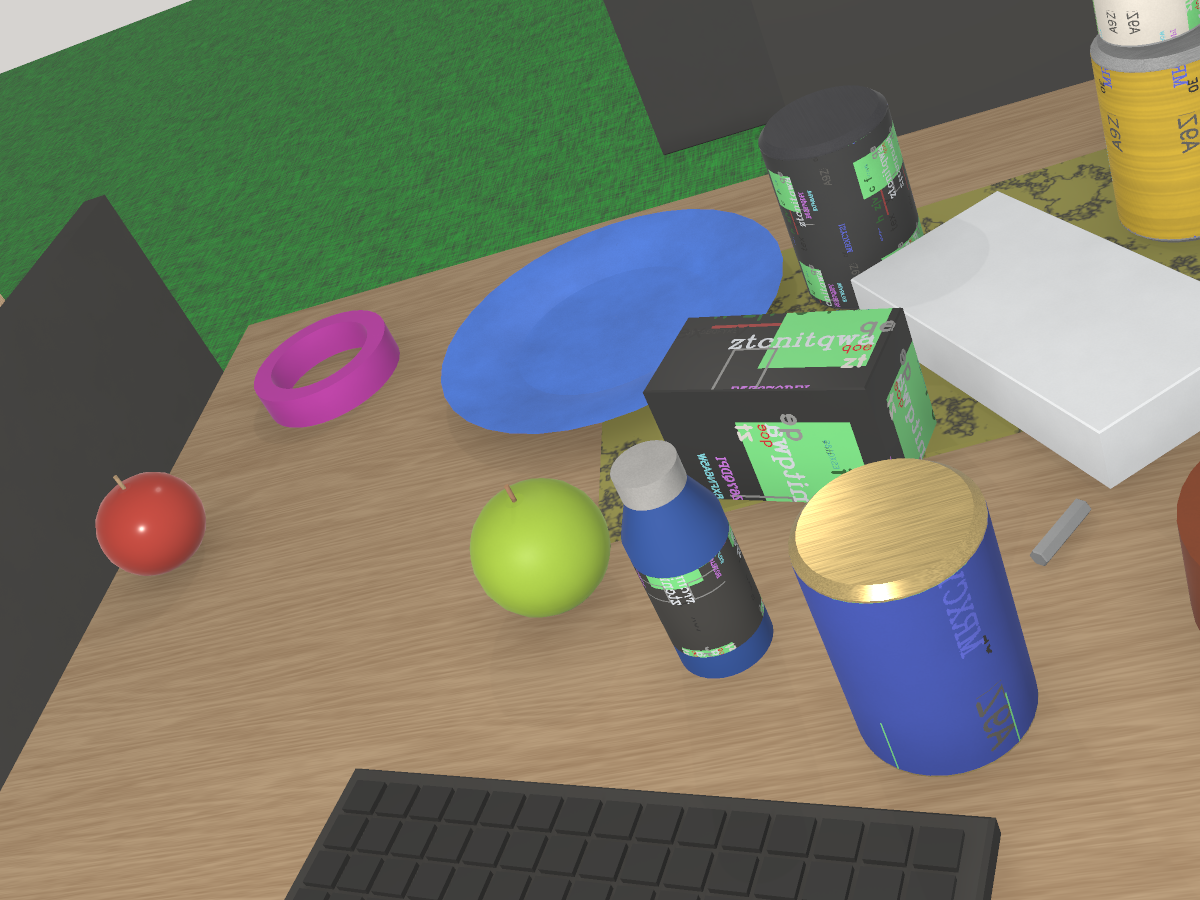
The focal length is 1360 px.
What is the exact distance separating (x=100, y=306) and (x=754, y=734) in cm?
66.1

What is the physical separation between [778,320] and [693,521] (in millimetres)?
153

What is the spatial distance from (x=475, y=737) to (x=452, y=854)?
8.1 cm

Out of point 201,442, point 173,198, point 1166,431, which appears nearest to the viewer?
point 1166,431

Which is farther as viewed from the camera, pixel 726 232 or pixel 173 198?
pixel 173 198

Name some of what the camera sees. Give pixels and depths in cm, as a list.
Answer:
- box (790, 399): 63.9 cm
- can (839, 187): 74.3 cm

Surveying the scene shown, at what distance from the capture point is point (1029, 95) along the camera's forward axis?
209.1cm

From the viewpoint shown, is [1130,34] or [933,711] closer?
[933,711]

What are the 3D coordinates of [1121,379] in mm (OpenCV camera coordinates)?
(237, -32, 616)

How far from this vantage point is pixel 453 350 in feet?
2.980

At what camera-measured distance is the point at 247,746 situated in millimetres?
707

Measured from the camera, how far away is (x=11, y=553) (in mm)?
879

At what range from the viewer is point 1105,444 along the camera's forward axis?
1.968 ft

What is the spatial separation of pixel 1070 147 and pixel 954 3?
127.6 centimetres

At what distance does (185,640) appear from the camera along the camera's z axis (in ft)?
2.627

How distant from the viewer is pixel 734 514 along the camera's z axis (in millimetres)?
703

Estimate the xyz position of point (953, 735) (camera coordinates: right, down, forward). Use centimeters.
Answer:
(13.4, 10.8, 51.5)

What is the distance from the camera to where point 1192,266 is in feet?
2.341
